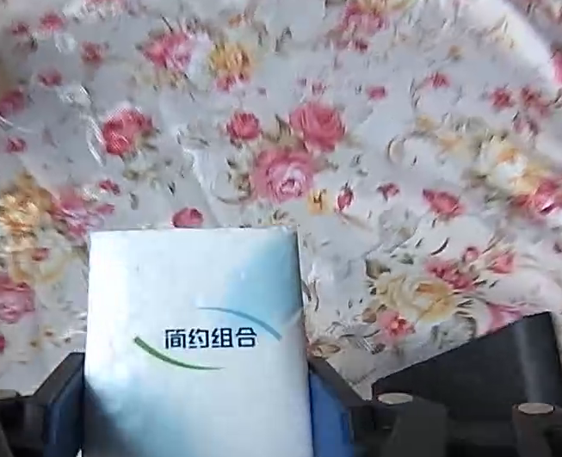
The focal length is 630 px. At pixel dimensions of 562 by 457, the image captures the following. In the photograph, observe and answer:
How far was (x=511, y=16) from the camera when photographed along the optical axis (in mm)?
309

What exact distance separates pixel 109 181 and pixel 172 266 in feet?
0.51

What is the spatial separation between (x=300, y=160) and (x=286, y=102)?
3.3cm

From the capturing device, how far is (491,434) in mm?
87

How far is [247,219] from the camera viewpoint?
0.26 m

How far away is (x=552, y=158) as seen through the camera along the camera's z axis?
27.6cm

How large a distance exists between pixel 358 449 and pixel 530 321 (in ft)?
0.32

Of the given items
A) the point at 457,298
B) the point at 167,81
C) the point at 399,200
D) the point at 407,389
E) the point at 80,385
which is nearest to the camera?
the point at 80,385

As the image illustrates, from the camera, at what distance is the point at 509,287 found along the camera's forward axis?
0.800ft

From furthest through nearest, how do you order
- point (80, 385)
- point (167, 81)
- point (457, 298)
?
point (167, 81) → point (457, 298) → point (80, 385)

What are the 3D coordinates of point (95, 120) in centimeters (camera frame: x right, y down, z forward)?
(-8.5, -5.0, 28.7)

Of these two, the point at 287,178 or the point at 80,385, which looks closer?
the point at 80,385

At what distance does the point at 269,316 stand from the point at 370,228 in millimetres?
138

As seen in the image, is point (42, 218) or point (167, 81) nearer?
point (42, 218)

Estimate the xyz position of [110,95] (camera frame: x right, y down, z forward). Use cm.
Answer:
(-8.0, -6.3, 29.4)

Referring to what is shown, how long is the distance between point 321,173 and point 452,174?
0.06m

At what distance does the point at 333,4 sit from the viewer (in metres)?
0.32

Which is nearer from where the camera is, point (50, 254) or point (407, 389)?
point (407, 389)

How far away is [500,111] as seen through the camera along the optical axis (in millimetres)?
288

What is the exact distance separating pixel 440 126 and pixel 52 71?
0.627ft

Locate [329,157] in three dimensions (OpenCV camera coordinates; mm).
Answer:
(21, -30, 274)

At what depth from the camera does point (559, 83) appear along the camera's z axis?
0.30 meters

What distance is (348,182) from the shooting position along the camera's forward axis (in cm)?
26.5
